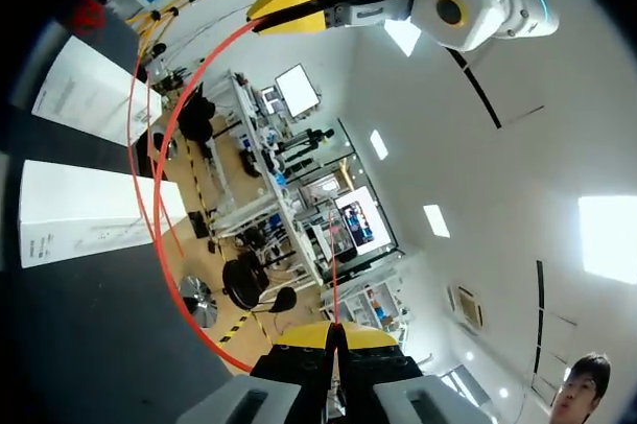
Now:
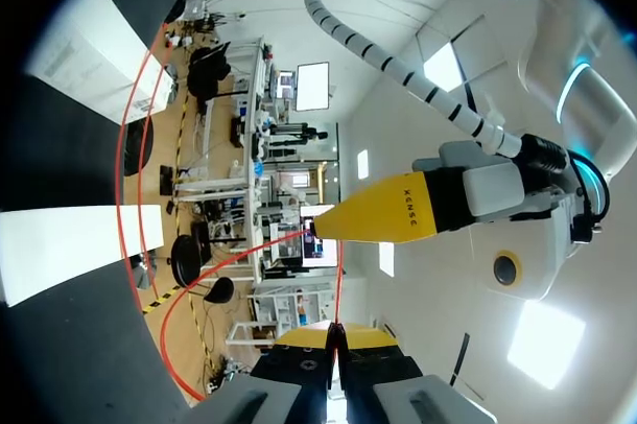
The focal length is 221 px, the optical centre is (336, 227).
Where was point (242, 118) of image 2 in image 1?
[249, 148]
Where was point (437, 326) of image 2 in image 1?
[507, 266]
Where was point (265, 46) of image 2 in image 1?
[237, 74]
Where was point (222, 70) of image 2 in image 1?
[208, 109]
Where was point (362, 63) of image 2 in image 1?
[333, 52]
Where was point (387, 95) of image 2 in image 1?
[367, 70]
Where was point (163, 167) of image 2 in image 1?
[191, 213]
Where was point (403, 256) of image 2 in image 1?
[449, 210]
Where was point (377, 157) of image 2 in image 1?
[388, 131]
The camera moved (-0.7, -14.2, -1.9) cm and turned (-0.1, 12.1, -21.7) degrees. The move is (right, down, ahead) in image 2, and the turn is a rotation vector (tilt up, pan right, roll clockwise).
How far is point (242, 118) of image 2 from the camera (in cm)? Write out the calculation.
Same point in image 1: (249, 148)
Lens distortion: too large to triangulate
Estimated depth ~ 332.7 cm
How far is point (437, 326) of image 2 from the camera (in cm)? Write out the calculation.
Same point in image 1: (507, 266)
Lens distortion: too large to triangulate
Estimated depth ~ 227.0 cm
